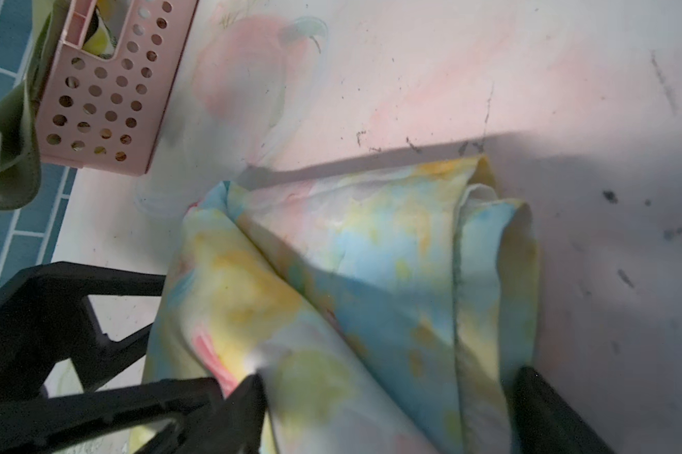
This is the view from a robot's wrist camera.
Operator: If the photo were rotated a quarter turn counterclockwise, would the basket at (123, 27) end up nearer the top or bottom?
Robot: bottom
Operator: If the basket at (123, 27) were pushed sideways toward the image's nearest edge, would it go left or right?
Robot: left
